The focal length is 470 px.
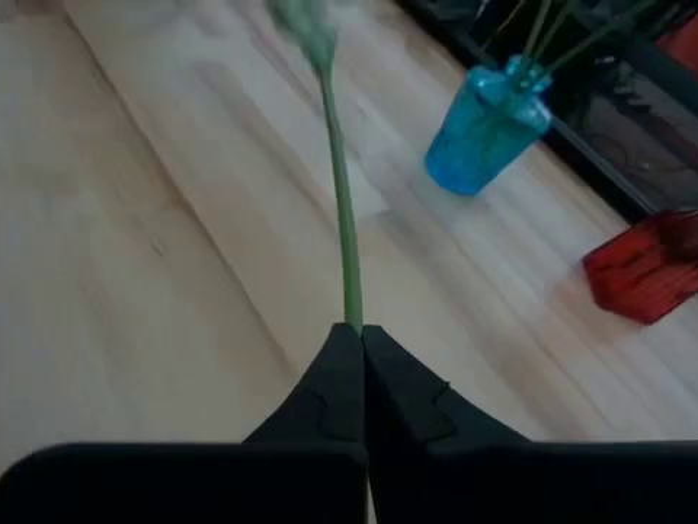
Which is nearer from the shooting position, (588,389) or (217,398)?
(217,398)

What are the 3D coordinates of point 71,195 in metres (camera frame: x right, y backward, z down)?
(-0.147, -0.238, -0.035)

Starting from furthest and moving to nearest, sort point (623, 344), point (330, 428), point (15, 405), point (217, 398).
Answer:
point (623, 344) → point (217, 398) → point (15, 405) → point (330, 428)

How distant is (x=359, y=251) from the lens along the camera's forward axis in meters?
0.30

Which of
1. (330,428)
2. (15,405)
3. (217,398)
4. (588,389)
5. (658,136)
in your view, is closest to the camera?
(330,428)

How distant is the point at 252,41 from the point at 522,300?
0.30 metres

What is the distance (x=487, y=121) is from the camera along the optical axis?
341mm

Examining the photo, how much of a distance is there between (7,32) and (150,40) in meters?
0.09

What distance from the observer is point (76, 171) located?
24.8cm

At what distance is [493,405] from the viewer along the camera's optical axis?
271mm

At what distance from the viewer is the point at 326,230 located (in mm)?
299

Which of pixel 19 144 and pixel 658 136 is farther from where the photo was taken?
pixel 658 136

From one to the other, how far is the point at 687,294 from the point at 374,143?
0.26 meters

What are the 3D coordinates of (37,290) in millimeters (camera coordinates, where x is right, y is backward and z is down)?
(-142, -203, 13)

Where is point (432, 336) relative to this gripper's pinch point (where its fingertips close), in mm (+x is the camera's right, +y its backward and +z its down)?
(46, -173, 25)

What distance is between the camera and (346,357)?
0.09m

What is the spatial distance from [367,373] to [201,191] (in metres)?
0.22

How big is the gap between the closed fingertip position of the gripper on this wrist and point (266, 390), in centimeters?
12.6

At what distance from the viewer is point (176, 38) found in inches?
14.02

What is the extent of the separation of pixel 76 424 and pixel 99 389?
1.6cm

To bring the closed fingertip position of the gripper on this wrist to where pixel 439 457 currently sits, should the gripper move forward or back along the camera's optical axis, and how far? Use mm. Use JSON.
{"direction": "back", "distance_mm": 55}

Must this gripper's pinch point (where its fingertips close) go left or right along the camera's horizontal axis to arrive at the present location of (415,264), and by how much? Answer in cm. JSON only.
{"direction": "right", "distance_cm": 4.0}

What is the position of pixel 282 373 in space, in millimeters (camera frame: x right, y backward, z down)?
(-33, -229, 55)

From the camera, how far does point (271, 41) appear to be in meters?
0.41

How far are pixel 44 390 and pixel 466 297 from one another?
0.794 ft

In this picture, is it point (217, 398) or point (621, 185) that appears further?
point (621, 185)

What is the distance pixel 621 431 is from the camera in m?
0.30
